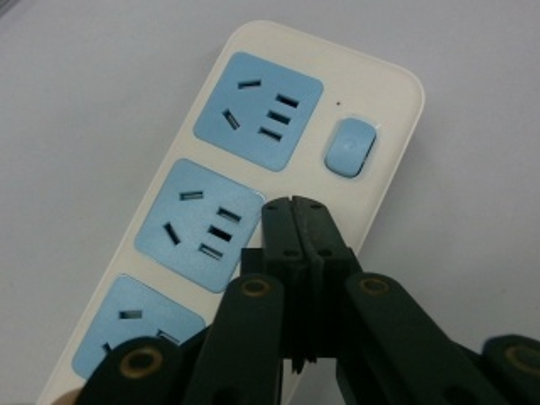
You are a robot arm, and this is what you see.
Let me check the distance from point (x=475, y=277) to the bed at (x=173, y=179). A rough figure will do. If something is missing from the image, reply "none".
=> none
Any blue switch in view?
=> yes
